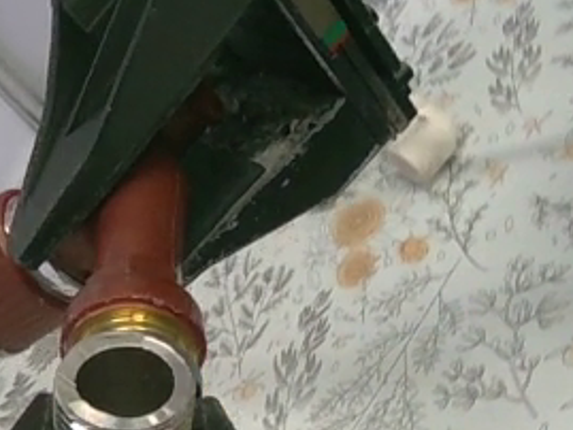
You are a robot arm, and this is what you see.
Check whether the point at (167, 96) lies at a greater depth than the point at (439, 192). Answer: No
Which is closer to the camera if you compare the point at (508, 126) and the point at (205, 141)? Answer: point at (205, 141)
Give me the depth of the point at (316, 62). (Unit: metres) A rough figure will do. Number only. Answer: 0.20
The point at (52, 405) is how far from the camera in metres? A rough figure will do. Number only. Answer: 0.13
